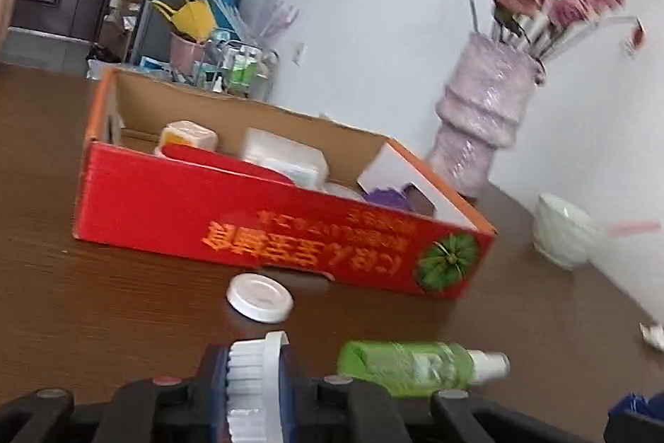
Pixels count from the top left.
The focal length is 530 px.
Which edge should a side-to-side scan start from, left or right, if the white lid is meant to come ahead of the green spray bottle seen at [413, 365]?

left

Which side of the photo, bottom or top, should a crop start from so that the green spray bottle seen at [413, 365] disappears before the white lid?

bottom

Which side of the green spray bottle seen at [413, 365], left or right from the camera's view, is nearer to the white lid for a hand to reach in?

left

